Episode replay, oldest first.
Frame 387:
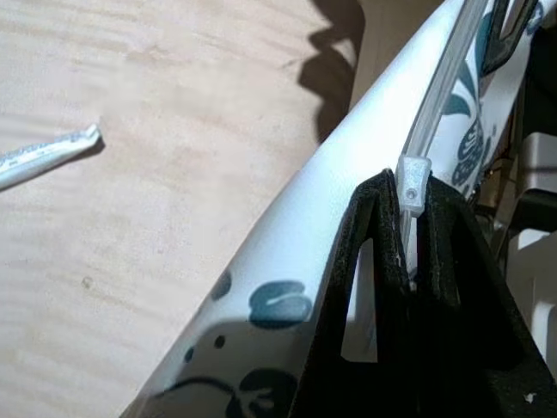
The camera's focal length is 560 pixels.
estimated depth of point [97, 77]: 0.32 meters
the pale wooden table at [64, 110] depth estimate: 0.31 meters
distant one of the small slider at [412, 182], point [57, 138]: point [57, 138]
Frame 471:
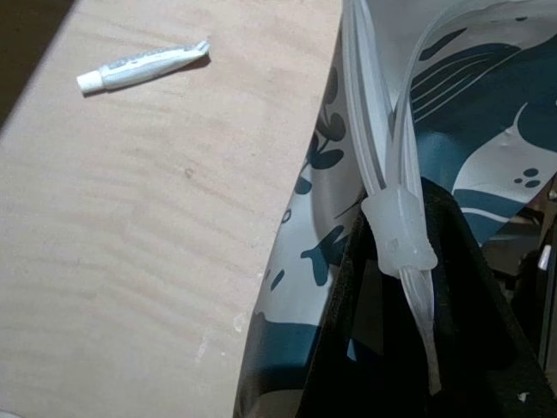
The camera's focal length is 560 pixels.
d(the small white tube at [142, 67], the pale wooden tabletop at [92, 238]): 0.10 meters
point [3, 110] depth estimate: 0.32 meters
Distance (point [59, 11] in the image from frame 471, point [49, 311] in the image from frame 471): 0.17 meters
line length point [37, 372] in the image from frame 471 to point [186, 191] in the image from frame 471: 0.11 meters
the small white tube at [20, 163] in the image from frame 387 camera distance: 0.29 meters
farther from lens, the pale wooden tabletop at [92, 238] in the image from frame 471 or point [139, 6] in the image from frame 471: point [139, 6] in the image from frame 471
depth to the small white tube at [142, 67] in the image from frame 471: 0.32 meters
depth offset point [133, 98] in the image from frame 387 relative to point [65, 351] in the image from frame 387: 0.04 meters
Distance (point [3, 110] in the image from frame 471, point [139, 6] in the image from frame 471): 0.10 meters
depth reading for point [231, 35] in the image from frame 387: 0.34 meters
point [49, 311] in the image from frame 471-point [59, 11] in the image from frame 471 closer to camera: point [49, 311] in the image from frame 471
